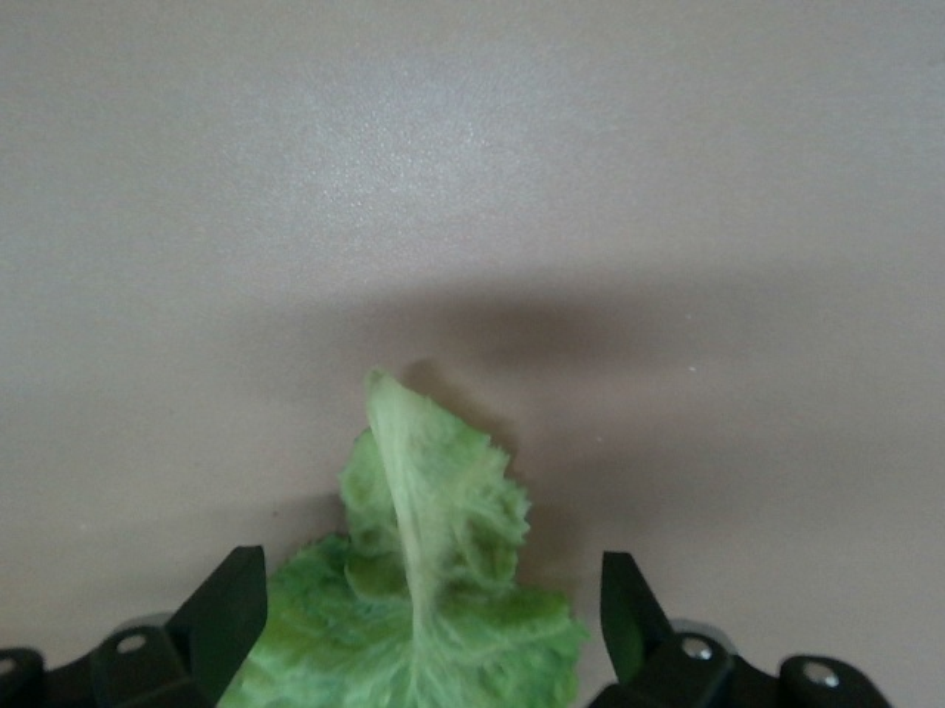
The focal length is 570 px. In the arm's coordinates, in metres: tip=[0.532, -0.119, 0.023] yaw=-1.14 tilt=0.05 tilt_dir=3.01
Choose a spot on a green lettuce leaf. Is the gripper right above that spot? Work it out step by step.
Green lettuce leaf: pixel (421, 592)
Where the gripper would land: (440, 548)
Offset right in the picture: about -0.006 m
Offset up in the picture: about -0.015 m
Picture right, in the arm's axes = (cos(yaw), sin(yaw)) = (cos(-1.14), sin(-1.14)) = (0.418, -0.909)
Picture up, in the arm's axes = (-sin(yaw), cos(yaw)) = (0.909, 0.418)
Move = offset right * picture right + offset up * picture up = -0.006 * (0.418, -0.909) + (-0.015) * (0.909, 0.418) = (-0.016, -0.001) m
Target = tip + move = (0.532, -0.119) + (-0.016, -0.001) = (0.516, -0.120) m
Length of the move = sqrt((-0.016)^2 + (-0.001)^2) = 0.016 m
Lined up (within 0.02 m)? 0.016 < 0.02, so yes
